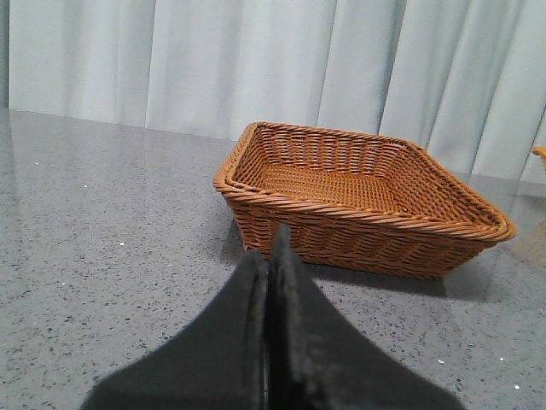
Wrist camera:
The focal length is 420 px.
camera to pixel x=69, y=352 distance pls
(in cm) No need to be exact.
23
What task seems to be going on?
Possibly reaching toward an empty basket.
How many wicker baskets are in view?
There is one wicker basket.
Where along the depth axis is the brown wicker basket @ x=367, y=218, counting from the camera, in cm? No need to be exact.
30
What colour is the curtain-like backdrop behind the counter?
The backdrop is white.
